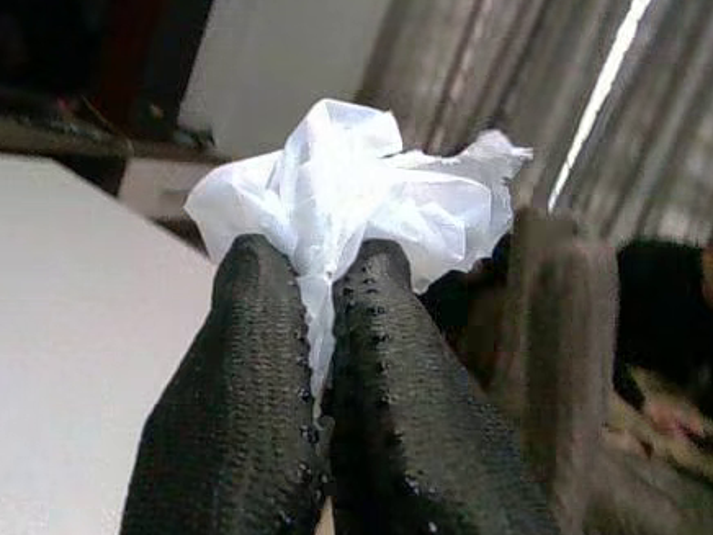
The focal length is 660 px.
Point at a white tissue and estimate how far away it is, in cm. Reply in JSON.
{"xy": [344, 187], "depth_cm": 10.1}
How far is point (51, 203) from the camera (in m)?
0.87
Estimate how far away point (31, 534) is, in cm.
33.3
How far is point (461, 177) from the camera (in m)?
0.11
